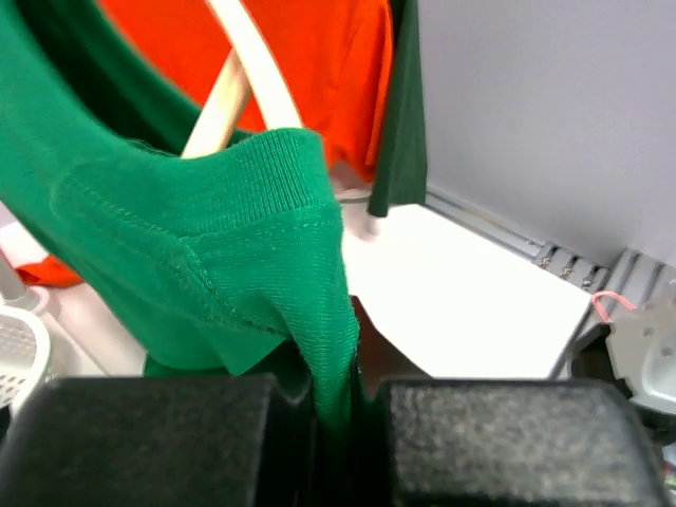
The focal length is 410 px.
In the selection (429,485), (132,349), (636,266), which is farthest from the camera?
(636,266)

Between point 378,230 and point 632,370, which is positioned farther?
point 378,230

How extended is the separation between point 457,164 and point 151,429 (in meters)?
0.681

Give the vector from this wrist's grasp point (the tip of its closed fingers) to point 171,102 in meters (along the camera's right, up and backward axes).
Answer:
(-0.062, 0.075, -0.004)

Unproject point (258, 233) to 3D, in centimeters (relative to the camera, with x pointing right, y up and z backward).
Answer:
(-1.8, 0.5, -8.7)

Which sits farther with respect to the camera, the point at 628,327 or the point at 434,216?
the point at 434,216

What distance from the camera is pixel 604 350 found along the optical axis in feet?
0.989

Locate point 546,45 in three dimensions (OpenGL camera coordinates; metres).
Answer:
(0.249, 0.256, -0.497)

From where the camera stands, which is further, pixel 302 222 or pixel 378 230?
pixel 378 230

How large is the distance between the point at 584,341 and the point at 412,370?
30.4 centimetres

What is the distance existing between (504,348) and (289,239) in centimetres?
44.2

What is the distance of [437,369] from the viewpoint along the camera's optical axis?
1.469 feet

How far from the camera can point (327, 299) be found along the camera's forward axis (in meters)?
0.088

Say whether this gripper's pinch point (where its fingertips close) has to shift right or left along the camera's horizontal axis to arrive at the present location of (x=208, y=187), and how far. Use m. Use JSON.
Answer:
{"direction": "left", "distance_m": 0.028}

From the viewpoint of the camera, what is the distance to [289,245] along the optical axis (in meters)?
0.085

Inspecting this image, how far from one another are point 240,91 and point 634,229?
0.608m

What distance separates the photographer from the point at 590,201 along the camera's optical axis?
564mm

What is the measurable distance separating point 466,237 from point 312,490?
0.560m

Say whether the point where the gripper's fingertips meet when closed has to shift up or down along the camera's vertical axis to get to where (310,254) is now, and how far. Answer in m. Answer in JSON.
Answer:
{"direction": "up", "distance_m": 0.018}

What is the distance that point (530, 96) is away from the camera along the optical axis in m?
0.540

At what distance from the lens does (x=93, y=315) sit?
0.497 metres

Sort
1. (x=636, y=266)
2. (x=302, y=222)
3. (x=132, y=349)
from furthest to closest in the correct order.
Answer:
(x=636, y=266)
(x=132, y=349)
(x=302, y=222)

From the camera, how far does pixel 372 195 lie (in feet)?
1.839

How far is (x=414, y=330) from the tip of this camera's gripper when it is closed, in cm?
35.1

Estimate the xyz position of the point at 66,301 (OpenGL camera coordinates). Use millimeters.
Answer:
(-345, -56, -512)

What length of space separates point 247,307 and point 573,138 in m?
0.571

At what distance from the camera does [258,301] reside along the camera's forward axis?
0.093m
